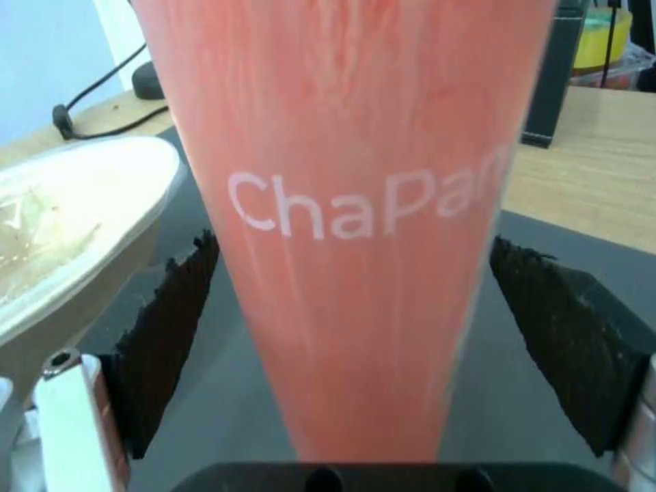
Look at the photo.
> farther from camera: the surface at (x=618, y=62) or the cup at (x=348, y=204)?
surface at (x=618, y=62)
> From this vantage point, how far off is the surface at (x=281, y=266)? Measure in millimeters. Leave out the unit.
61
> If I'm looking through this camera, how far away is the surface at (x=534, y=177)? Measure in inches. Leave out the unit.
11.4
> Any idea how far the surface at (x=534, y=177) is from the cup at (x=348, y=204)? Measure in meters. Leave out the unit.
0.302
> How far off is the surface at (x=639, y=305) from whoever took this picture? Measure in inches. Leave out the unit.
7.5
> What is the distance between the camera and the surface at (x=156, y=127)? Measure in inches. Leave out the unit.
18.5
